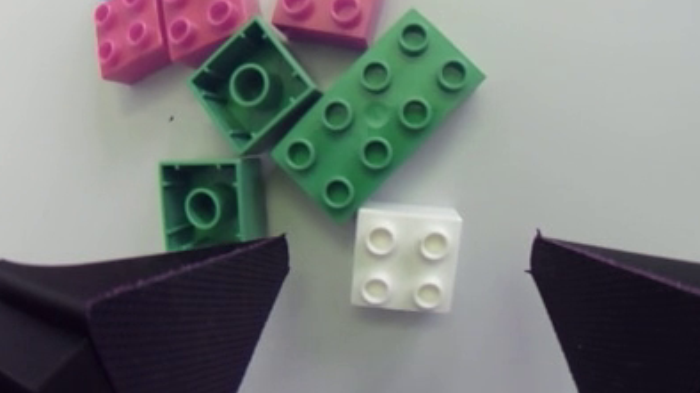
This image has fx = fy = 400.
(1) What's the distance to the small green brick located at <212, 201> from the camera position? Use a full sentence.
Solution: The estimated depth of the small green brick located at <212, 201> from the camera is 13.2cm.
(2) For this image, determine the depth of the small white brick located at <409, 260>. Use a full sentence.
Solution: Judging by eye, the small white brick located at <409, 260> is 12.0cm from the camera.
(3) What distance is the long green brick located at <381, 114> from the camera at? Use a full sentence.
Solution: In camera coordinates, the long green brick located at <381, 114> has a depth of 11.5cm.
(4) Tell me which of the square green brick located at <251, 84> and the point at <340, 310> is more distant from the lens. Use a full sentence.
Solution: As for the square green brick located at <251, 84> and the point at <340, 310>, the farther away is the point at <340, 310>.
(5) How far is it from the small green brick located at <212, 201> over to the square green brick located at <251, 84>? Use a full sentence.
Solution: The 3D distance between the small green brick located at <212, 201> and the square green brick located at <251, 84> comes to 4.1cm.
(6) i need the depth for the point at <583, 139>
Use a full sentence.
Solution: From the viewpoint of this photo, the point at <583, 139> is 12.6cm away.
